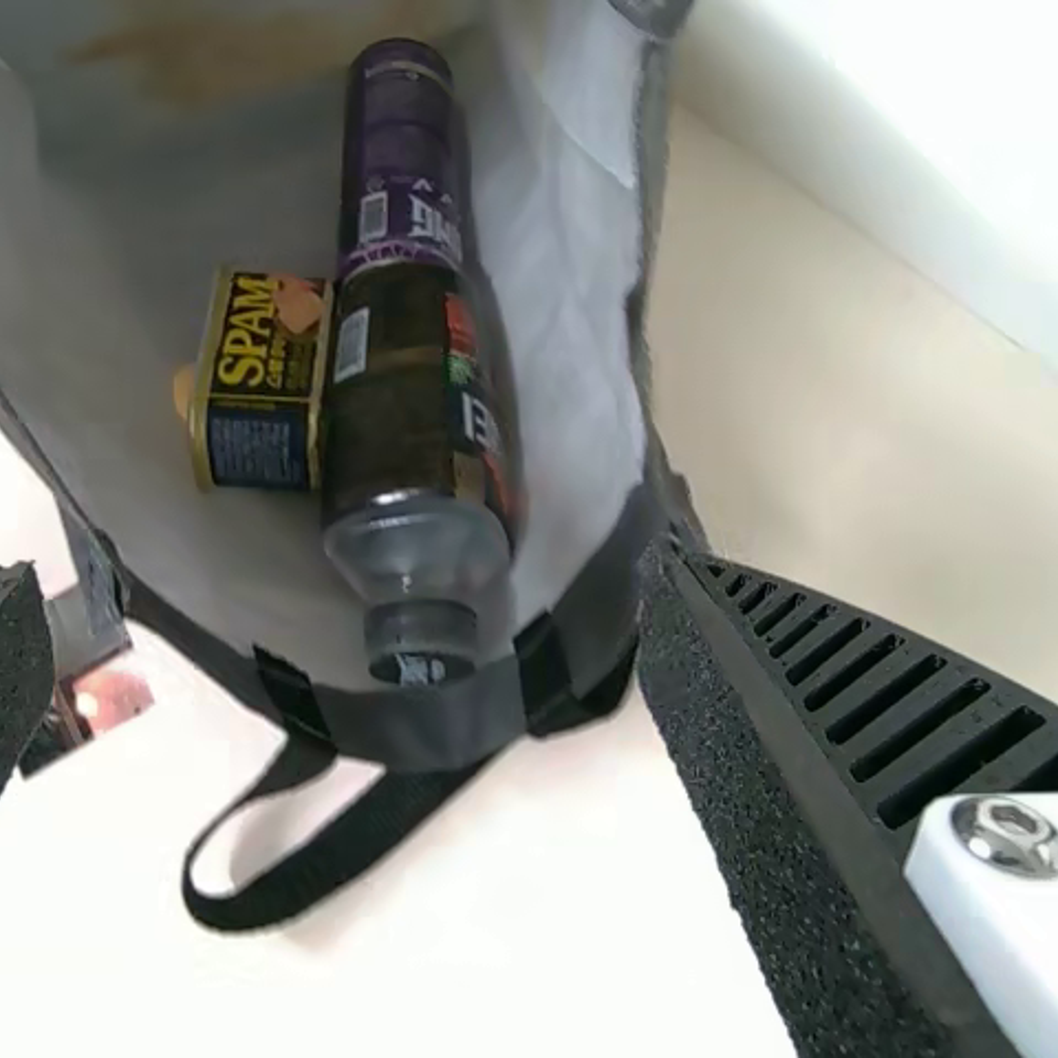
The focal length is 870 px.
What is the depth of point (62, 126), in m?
0.46
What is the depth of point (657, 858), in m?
0.29
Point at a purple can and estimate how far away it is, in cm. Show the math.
Position in the image: (402, 120)
Edges: (344, 159), (457, 159)
Size in the image = 457 - 344 = 113 px
Actual size ≈ 5.2 cm
Distance from the camera = focal length × actual size / size in the image = 870 × 5.2 / 113 = 40.0 cm
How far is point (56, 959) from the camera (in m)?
0.30
